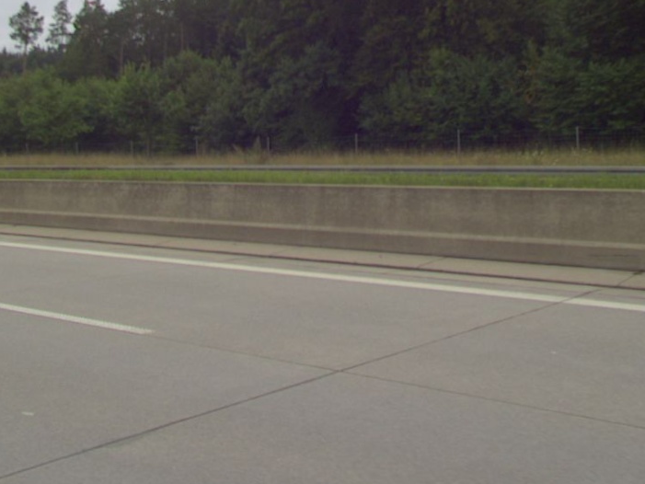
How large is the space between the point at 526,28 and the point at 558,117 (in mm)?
5623

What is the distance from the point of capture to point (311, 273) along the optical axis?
37.6 feet

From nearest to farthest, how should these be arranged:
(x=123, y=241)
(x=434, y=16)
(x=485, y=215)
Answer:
(x=485, y=215), (x=123, y=241), (x=434, y=16)

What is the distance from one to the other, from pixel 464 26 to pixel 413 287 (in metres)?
45.3

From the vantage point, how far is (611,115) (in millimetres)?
47907

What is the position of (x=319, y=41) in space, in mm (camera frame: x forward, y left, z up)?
(61562, 247, 13241)

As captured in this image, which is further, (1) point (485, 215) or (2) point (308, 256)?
(2) point (308, 256)

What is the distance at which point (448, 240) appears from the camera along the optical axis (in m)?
12.4

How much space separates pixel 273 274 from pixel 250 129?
64507mm

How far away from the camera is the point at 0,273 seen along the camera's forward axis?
11590 mm

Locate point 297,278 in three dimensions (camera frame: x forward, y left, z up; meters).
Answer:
(10.95, 0.31, -0.40)

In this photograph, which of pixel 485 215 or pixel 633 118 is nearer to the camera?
pixel 485 215

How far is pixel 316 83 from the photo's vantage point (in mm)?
58408

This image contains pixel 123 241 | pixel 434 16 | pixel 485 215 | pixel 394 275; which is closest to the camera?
pixel 394 275

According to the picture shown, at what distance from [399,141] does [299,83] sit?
7.28m

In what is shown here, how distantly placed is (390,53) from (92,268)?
44.6 metres

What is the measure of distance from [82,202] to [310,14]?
5072cm

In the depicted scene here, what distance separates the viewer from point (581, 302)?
9029mm

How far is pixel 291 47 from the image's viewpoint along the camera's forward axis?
61.1 m

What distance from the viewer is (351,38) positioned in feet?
202

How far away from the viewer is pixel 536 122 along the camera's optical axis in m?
49.4

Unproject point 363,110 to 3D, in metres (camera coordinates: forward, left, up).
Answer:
(56.65, -2.52, 7.91)

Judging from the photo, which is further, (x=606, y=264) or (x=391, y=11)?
(x=391, y=11)
